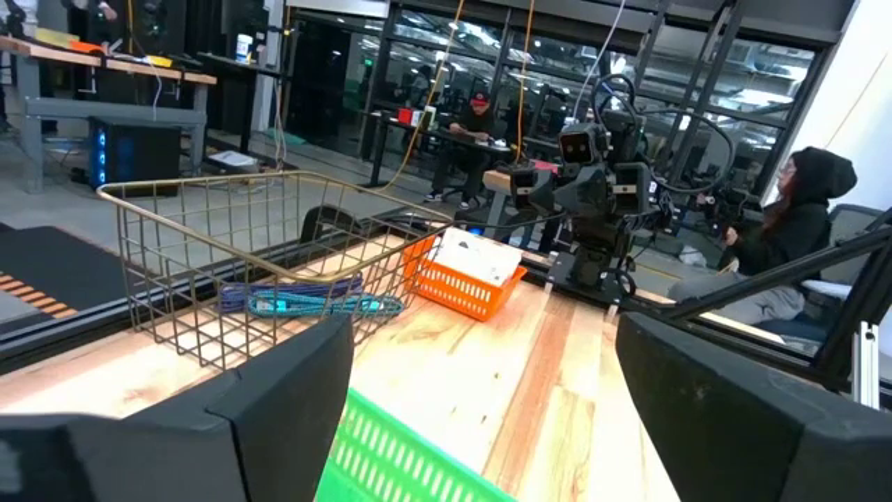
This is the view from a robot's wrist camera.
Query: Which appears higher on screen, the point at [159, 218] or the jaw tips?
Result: The point at [159, 218]
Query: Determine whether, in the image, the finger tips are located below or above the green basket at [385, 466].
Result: Above
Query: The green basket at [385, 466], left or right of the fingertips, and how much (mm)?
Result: left: 50
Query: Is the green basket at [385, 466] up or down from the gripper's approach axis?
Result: down
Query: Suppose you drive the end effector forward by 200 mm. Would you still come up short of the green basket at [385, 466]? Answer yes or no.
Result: No
